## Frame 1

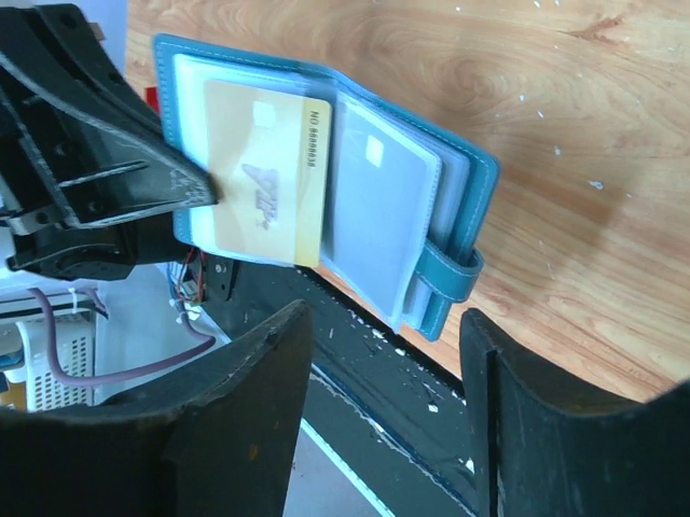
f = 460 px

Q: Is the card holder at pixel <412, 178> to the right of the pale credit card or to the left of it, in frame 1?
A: right
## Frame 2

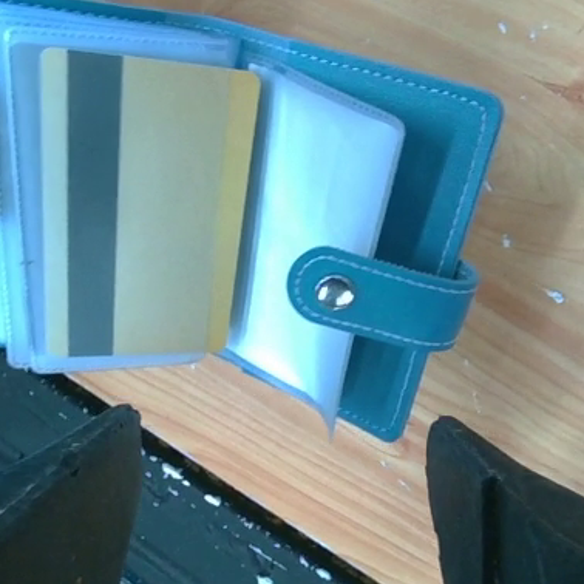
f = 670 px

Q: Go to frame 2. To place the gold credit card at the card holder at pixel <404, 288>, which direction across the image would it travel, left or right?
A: right
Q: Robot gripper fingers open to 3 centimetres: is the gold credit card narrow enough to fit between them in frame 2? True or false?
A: false
